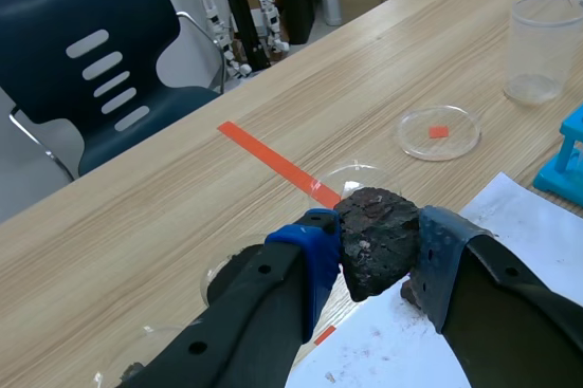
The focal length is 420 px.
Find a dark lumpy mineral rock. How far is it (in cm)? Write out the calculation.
Position in the image: (380, 221)
Edges: (374, 188), (387, 288)
Apparent size = sqrt((387 - 374)^2 + (288 - 188)^2) = 101 px
Physical size: about 3.3 cm
Distance = focal length * physical size / apparent size = 420 * 3.3 / 101 = 13.7 cm
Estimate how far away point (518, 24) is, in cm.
41.8
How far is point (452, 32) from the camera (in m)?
0.61
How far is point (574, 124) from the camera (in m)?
0.33
